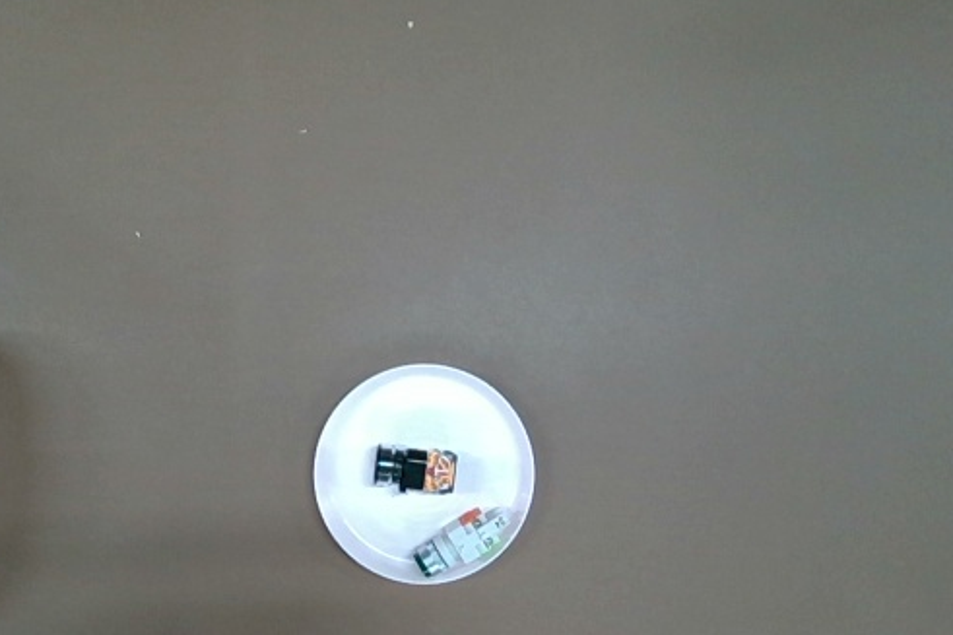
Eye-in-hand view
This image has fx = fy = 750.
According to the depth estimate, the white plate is 64.1 centimetres from the camera.
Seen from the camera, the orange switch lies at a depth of 61.7 centimetres.
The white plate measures 18.6 centimetres across.
